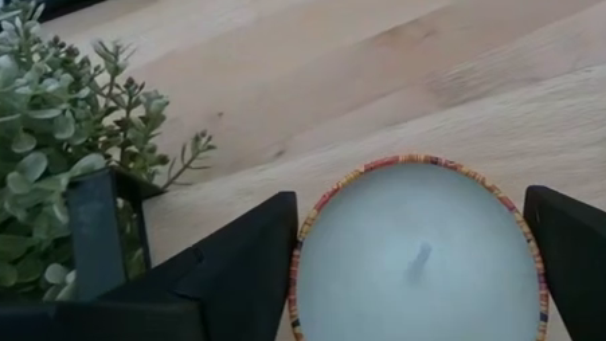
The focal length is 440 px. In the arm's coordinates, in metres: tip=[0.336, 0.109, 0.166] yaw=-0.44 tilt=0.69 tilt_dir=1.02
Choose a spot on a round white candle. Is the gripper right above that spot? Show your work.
Round white candle: at (417, 265)
Where the gripper would land: (407, 203)
Error right in the image ≈ 0.001 m
Error up in the image ≈ -0.015 m
Image right, in the arm's axes = (cos(yaw), sin(yaw)) = (cos(-0.44), sin(-0.44)) = (0.905, -0.426)
Image up, in the arm's axes = (-sin(yaw), cos(yaw)) = (0.426, 0.905)
Move = error right * image right + error up * image up = 0.001 * (0.905, -0.426) + (-0.015) * (0.426, 0.905) = (-0.005, -0.014) m
Target = tip + move = (0.336, 0.109) + (-0.005, -0.014) = (0.331, 0.095) m
Length of the move = sqrt((-0.005)^2 + (-0.014)^2) = 0.015 m
Lined up (within 0.02 m)? 0.015 < 0.02, so yes
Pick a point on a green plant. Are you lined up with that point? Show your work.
Green plant: at (15, 152)
Where the gripper would land: (407, 203)
Error right in the image ≈ -0.104 m
Error up in the image ≈ 0.014 m
Image right, in the arm's axes = (cos(yaw), sin(yaw)) = (cos(-0.44), sin(-0.44)) = (0.905, -0.426)
Image up, in the arm's axes = (-sin(yaw), cos(yaw)) = (0.426, 0.905)
Move = error right * image right + error up * image up = -0.104 * (0.905, -0.426) + 0.014 * (0.426, 0.905) = (-0.088, 0.057) m
Target = tip + move = (0.336, 0.109) + (-0.088, 0.057) = (0.248, 0.166) m
Length of the move = sqrt((-0.088)^2 + 0.057^2) = 0.105 m
Lined up (within 0.02 m)? 0.105 >= 0.02, so no
